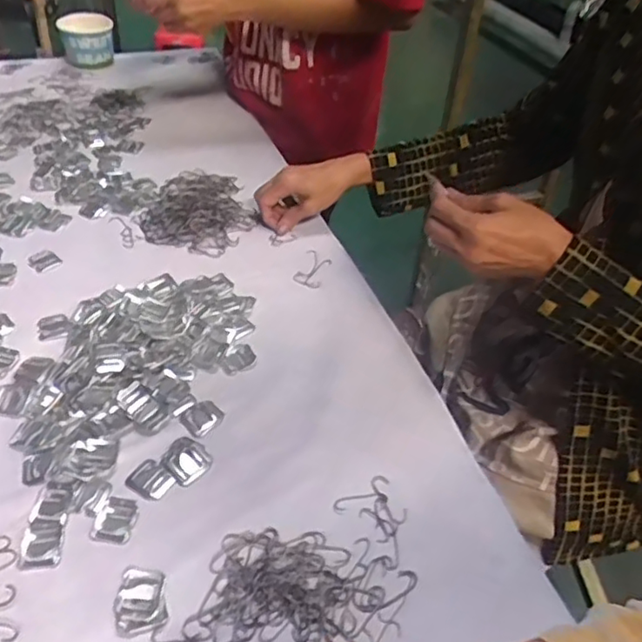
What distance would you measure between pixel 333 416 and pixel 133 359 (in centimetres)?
20.1

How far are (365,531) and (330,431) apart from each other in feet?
0.348

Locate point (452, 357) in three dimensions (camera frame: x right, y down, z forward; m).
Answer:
(0.170, 0.048, 0.804)

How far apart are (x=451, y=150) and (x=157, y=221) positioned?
38.0 cm

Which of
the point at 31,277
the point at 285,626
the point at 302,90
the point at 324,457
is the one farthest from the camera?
the point at 302,90

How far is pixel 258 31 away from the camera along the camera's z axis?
93.3cm

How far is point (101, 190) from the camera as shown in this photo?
0.829 meters

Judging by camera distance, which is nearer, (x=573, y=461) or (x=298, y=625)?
(x=298, y=625)

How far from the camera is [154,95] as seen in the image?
104.9 centimetres

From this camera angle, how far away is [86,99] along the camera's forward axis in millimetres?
1027

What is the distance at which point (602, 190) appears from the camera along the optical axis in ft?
1.916

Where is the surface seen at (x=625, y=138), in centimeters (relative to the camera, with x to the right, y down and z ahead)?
(28.2, -16.9, 57.7)

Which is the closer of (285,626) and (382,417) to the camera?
(285,626)

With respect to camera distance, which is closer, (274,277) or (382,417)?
(382,417)

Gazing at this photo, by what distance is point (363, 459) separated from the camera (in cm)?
55.7

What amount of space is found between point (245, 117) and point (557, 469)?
2.337 ft

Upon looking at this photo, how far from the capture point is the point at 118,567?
465mm

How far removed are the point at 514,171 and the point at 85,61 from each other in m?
0.794

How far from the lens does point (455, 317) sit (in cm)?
82.7

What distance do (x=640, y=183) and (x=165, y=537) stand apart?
0.505m

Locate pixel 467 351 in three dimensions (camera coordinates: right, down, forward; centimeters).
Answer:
(18.6, 3.9, 79.1)

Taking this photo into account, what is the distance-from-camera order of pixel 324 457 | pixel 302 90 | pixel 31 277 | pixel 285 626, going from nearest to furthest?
pixel 285 626, pixel 324 457, pixel 31 277, pixel 302 90

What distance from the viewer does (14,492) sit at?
51.1cm
